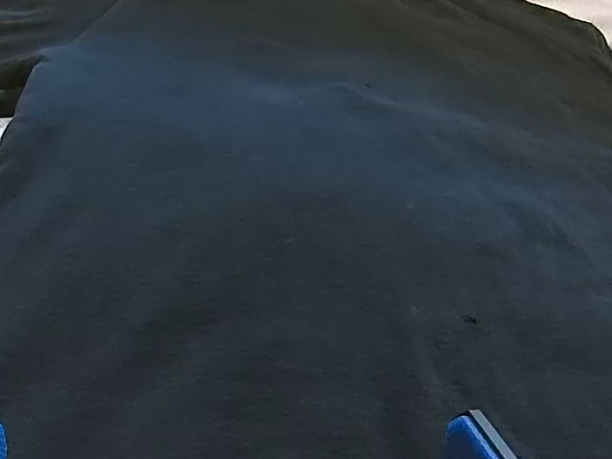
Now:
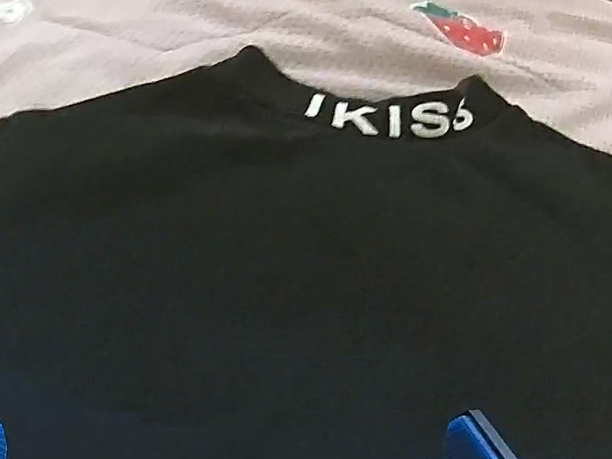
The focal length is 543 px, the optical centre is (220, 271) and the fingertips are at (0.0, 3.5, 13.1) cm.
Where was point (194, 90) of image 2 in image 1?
out of view
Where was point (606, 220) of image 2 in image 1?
[554, 38]
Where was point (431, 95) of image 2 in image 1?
out of view
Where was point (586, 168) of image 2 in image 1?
[538, 15]
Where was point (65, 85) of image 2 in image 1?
out of view
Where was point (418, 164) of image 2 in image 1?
[421, 1]
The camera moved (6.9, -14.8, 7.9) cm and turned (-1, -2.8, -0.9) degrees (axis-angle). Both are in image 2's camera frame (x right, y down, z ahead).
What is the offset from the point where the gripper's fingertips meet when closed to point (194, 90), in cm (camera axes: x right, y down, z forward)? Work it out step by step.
Match in image 1: out of view, so can't triangulate
Depth by eye ~ 25.8 cm
Right of the camera ~ -1.3 cm
Down from the camera ~ -9.0 cm
From the fingertips = (right, down, depth) - fingertips = (-1.3, -9.0, 25.8) - (0.0, 3.5, 13.1) = (-1.3, -12.5, 12.7) cm
If I closed now, would that point be between the fingertips? no
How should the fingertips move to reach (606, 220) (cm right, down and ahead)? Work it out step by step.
Match in image 1: (554, 38)
Lens distortion: too large to triangulate
Depth by eye ~ 22.3 cm
Right of the camera ~ 19.5 cm
Down from the camera ~ -2.6 cm
From the fingertips = (right, down, depth) - fingertips = (19.5, -2.6, 22.3) - (0.0, 3.5, 13.1) = (19.5, -6.1, 9.2) cm
If I closed now, would that point be between the fingertips? no
